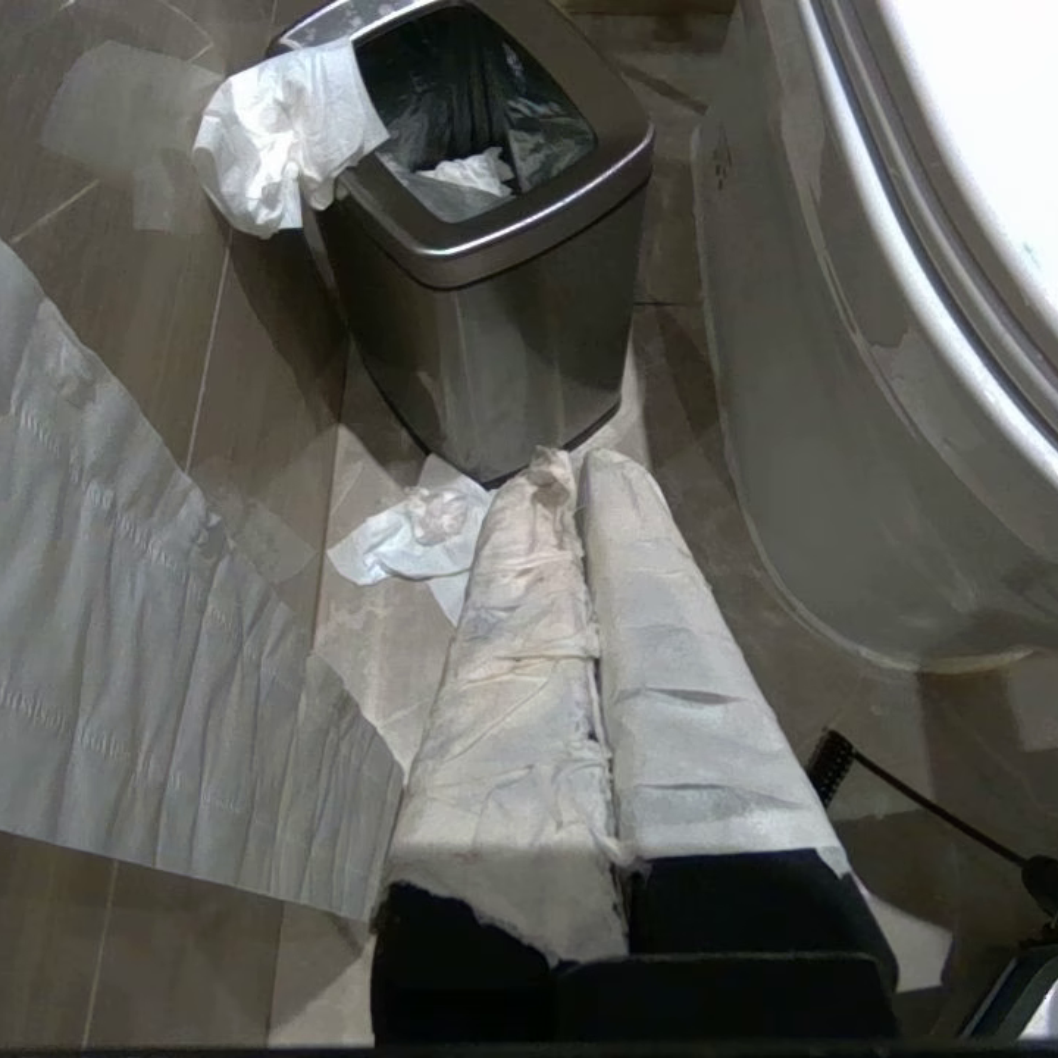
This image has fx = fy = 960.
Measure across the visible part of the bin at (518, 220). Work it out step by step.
Real size ≈ 19.9 cm
Opposite edges: (325, 258), (643, 197)
Size in pixels = √((643 − 325)² + (258 − 197)²) = 324 px
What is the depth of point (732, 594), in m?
0.723
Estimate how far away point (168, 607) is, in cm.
25.4
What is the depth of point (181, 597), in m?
0.262
